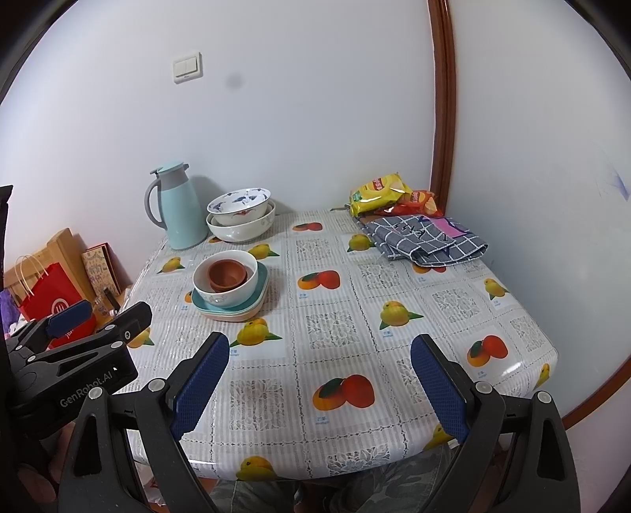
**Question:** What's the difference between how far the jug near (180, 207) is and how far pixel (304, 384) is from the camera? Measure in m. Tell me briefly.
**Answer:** Around 0.248 m, I think.

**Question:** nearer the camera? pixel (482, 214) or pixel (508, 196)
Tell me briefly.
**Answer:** Pixel (508, 196) is in front.

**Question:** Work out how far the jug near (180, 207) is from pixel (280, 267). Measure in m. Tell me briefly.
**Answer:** Estimated: 0.333 m.

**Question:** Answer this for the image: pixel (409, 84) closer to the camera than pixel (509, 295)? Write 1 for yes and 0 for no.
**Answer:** 0

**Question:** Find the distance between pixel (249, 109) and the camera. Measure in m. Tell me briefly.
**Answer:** About 0.568 m from the camera.

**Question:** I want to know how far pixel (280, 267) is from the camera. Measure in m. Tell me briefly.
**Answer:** Around 0.528 m.

